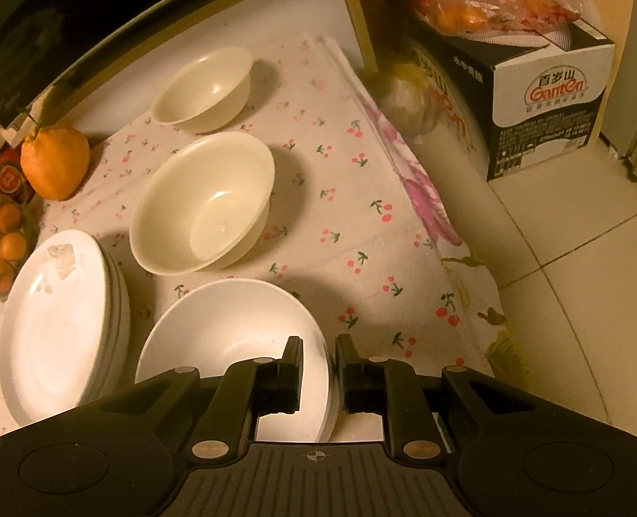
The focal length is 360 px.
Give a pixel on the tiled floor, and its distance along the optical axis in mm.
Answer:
[606, 310], 394 mm

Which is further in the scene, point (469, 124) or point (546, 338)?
point (469, 124)

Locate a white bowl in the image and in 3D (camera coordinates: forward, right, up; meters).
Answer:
(229,339), at (0.176, -0.045, -0.041)

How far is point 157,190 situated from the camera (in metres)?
0.245

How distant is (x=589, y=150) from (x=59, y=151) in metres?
0.808

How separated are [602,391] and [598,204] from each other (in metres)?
0.298

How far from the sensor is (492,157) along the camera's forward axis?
48.6 cm

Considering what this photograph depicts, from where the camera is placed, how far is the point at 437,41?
1.392 feet

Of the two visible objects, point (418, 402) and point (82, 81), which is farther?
point (82, 81)

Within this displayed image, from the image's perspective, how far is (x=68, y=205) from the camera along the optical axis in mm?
351

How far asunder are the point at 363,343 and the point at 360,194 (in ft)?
0.311

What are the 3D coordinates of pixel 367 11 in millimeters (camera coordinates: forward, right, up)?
(555, 92, 459)

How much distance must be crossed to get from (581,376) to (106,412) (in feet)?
1.718

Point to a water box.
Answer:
(543, 102)

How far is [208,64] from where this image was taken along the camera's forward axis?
12.58 inches

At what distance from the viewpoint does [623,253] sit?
1.358 feet

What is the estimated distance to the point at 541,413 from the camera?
0.200 ft

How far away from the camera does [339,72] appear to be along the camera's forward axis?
29.5cm

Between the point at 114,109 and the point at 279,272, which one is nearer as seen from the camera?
the point at 279,272

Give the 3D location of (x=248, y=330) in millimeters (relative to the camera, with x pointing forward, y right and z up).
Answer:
(173, -34, -36)
